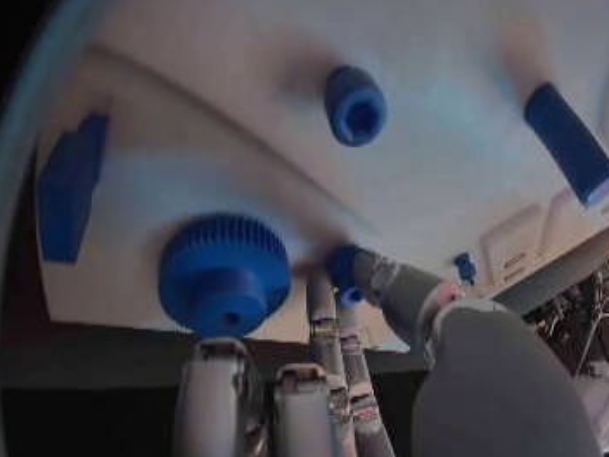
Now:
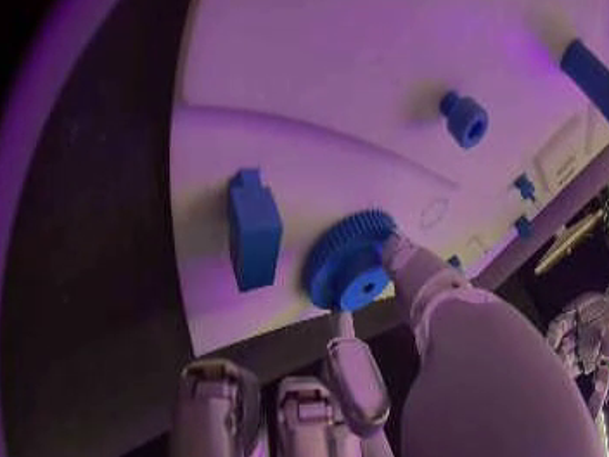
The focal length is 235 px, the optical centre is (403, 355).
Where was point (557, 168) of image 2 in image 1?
[505, 261]
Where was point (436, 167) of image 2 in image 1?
[335, 188]
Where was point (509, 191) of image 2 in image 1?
[446, 266]
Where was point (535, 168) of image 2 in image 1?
[480, 251]
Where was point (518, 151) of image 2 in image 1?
[460, 219]
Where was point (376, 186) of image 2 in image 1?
[247, 186]
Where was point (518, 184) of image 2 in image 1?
[457, 261]
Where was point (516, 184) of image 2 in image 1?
[455, 261]
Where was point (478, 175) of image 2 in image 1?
[403, 229]
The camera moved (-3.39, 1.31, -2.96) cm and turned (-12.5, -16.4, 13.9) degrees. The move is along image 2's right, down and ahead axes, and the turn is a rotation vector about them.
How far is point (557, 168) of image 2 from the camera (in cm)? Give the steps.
Same point in image 1: (505, 261)
Lens distortion: too large to triangulate
Depth by eye ≈ 17.5 cm
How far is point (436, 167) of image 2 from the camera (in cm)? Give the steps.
Same point in image 1: (335, 188)
Lens distortion: too large to triangulate
Depth by eye ≈ 10.1 cm
